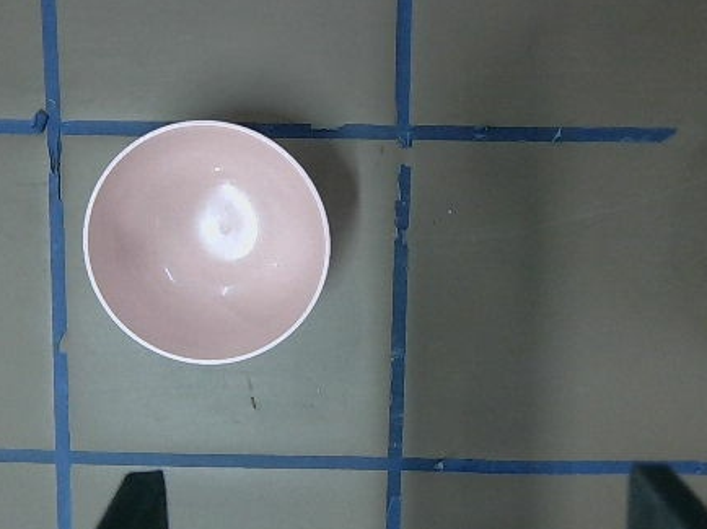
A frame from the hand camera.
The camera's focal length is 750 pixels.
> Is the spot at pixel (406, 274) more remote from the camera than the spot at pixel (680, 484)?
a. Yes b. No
a. Yes
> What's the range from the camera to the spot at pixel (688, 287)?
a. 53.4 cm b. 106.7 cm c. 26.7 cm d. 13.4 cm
a. 53.4 cm
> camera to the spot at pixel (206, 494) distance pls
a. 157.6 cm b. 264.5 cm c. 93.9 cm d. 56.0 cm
d. 56.0 cm
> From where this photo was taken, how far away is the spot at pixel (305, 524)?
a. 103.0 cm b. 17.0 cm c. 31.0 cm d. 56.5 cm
d. 56.5 cm
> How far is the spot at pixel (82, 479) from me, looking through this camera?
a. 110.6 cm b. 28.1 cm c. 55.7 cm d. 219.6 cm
c. 55.7 cm
